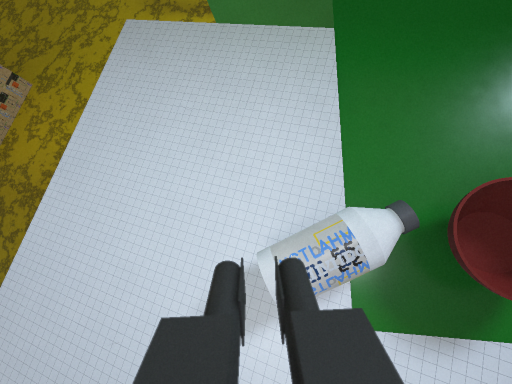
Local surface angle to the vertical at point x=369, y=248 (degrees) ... 68°
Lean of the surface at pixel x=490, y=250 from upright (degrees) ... 90°
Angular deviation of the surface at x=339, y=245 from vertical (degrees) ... 87°
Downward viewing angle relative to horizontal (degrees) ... 71°
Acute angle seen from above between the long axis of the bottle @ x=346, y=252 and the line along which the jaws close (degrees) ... 22°
